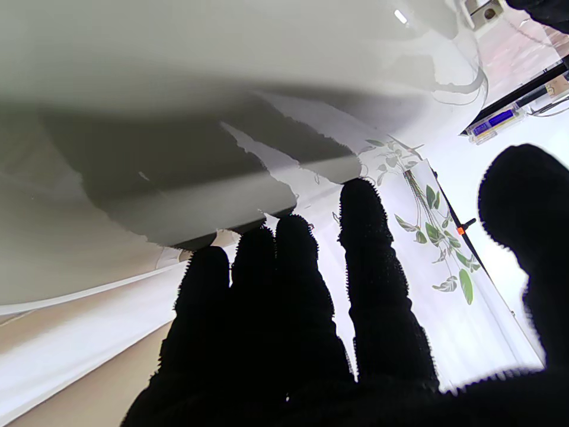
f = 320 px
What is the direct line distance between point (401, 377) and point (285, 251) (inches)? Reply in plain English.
Measured point to point, point (401, 377) and point (285, 251) are 2.1 inches apart.
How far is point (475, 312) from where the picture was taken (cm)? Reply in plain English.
Relative to the camera, point (475, 312) sits at a depth of 97.1 centimeters.
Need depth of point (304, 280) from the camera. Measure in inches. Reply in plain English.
The estimated depth of point (304, 280) from the camera is 4.2 inches.
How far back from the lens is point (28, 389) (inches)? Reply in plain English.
In camera coordinates, point (28, 389) has a depth of 11.9 inches.
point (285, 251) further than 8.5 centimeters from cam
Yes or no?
yes
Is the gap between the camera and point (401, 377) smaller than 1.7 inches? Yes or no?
no
